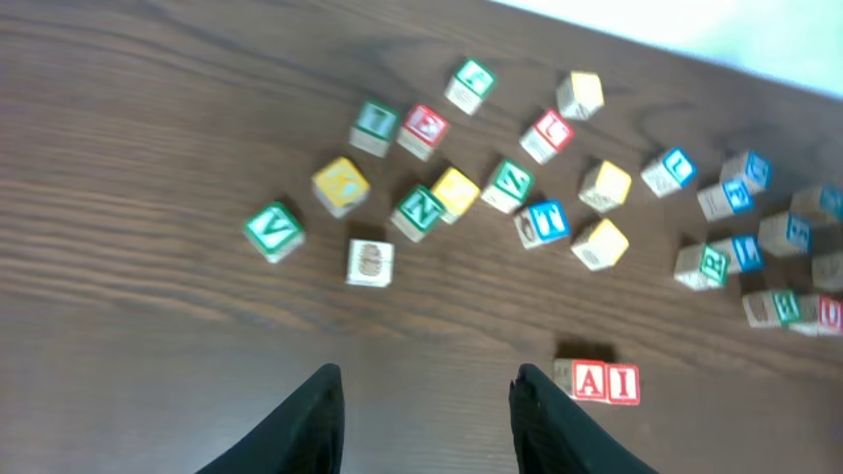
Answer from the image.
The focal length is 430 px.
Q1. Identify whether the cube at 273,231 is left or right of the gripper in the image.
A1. left

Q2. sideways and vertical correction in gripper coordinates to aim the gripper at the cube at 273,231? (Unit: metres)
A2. 0.107 m left, 0.058 m down

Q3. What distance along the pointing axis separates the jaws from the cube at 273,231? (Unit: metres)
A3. 0.205 m

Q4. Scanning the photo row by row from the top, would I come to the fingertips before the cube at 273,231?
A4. no

